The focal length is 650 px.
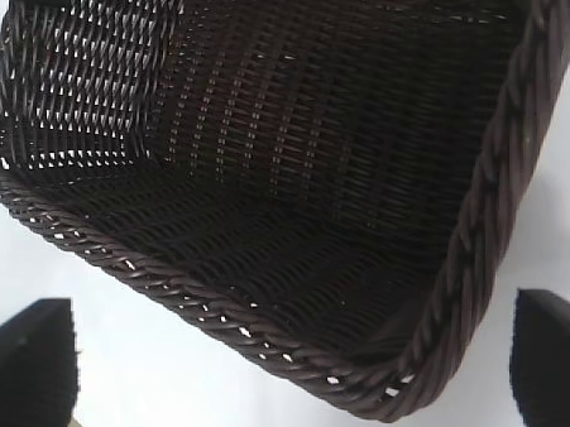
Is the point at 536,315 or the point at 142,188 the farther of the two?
the point at 142,188

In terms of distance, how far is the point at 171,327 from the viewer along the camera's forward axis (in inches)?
14.88

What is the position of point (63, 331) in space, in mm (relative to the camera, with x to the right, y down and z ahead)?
(-39, 21, 117)

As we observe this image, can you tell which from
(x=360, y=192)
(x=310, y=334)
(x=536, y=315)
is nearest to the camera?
(x=536, y=315)

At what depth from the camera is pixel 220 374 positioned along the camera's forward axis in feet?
1.163

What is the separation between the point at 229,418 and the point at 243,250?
0.105 meters

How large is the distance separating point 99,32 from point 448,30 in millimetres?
203

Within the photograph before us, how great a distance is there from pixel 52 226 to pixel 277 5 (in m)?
0.175

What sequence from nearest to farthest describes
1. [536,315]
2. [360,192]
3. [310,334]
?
1. [536,315]
2. [310,334]
3. [360,192]

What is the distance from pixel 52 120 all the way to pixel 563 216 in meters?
0.276

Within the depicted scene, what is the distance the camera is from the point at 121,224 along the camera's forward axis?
306 mm

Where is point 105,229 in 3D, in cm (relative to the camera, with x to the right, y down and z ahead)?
(-8.2, 0.7, 29.6)

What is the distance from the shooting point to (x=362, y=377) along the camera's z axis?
196 mm

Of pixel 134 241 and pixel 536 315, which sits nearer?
pixel 536 315

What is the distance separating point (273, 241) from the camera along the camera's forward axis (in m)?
0.307

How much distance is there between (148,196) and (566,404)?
0.273 meters

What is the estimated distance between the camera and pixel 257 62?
0.367m

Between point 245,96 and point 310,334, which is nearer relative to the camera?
point 310,334

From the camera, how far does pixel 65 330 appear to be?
11.7 centimetres

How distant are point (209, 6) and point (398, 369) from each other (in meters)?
0.278

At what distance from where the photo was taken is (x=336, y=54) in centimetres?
34.5

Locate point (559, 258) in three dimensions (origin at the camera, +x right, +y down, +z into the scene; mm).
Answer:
(115, 19, 276)

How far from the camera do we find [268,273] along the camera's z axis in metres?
0.273
